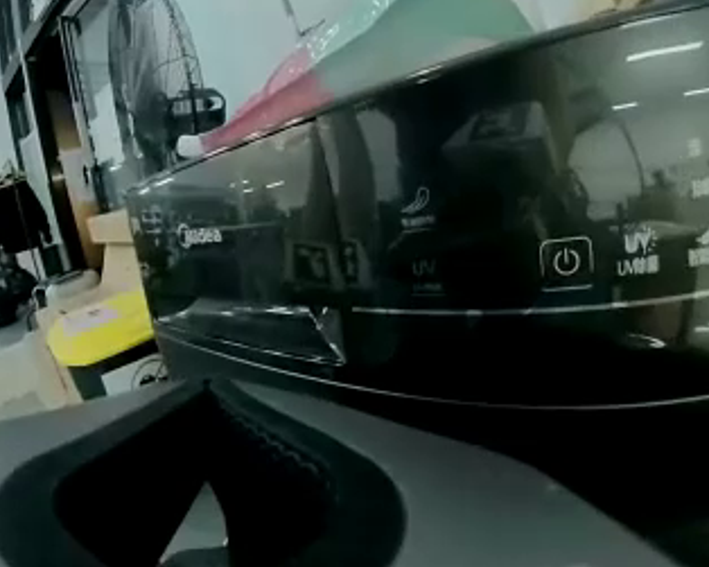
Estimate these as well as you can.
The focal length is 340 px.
distance camera to point (x=375, y=3) - 129 mm
distance camera to point (x=102, y=337) - 656 mm
distance camera to point (x=136, y=364) - 706 mm
